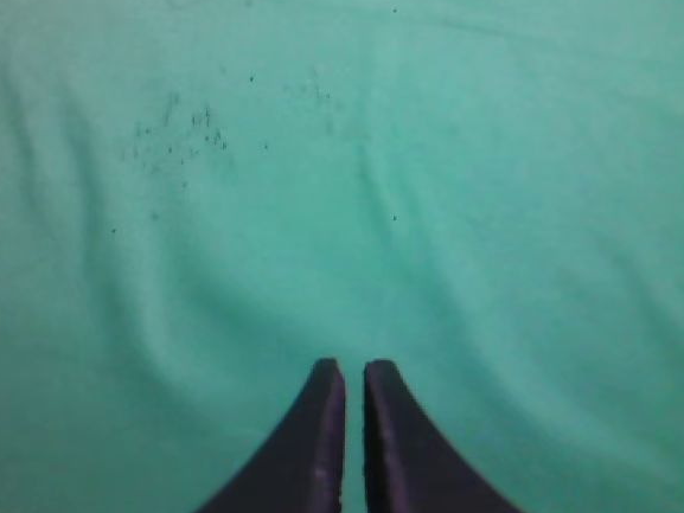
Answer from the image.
### Range to the point at (45, 219)?
Options: 15.5 centimetres | 8.2 centimetres | 29.5 centimetres | 56.1 centimetres
29.5 centimetres

### What's the 3D distance the point at (128, 126) to the point at (45, 219)?
Options: 11.6 centimetres | 20.9 centimetres | 6.4 centimetres | 3.5 centimetres
6.4 centimetres

### Quick one: depth of the point at (479, 211)?
Options: 29.4 centimetres | 49.6 centimetres
29.4 centimetres

### From the camera's viewpoint, is the point at (128, 126) closer in than the point at (260, 396)?
Options: No | Yes
No

### Let me know the depth of the point at (287, 166).
Options: 30.4 centimetres | 56.8 centimetres
30.4 centimetres

### Give me the depth of the point at (222, 164).
Options: 30.5 centimetres | 14.9 centimetres | 128.9 centimetres | 62.7 centimetres
30.5 centimetres

### How far off is the point at (260, 396) from the point at (479, 211)?
Options: 13.9 centimetres | 27.5 centimetres | 7.1 centimetres | 3.6 centimetres
13.9 centimetres

### Distance of the point at (153, 187) from the lens?
Options: 46.2 centimetres | 30.1 centimetres
30.1 centimetres

